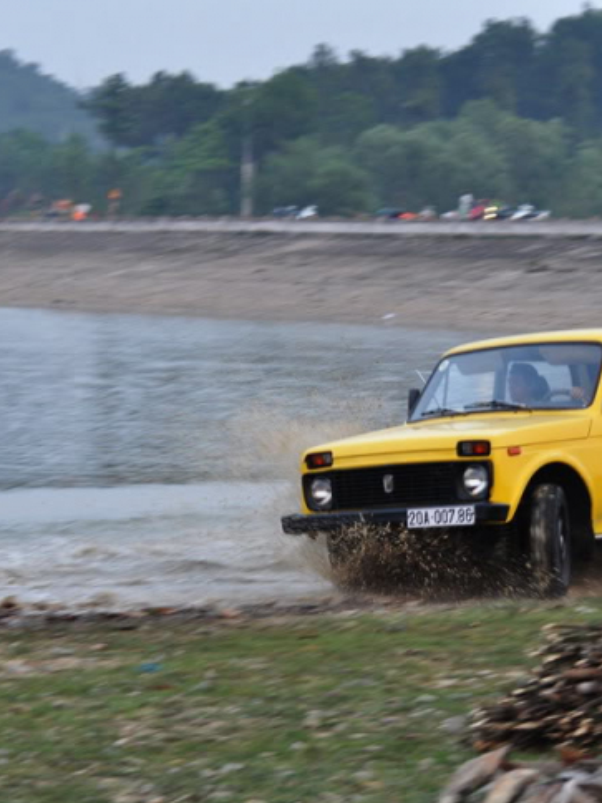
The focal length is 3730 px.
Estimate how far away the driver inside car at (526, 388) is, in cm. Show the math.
Opposite edges: (528, 363), (528, 407)
Real span ~ 27.3 cm
Apparent span = 407 - 363 = 44 px
Distance = focal length * real span / apparent span = 3730 * 27.3 / 44 = 2314.3 cm
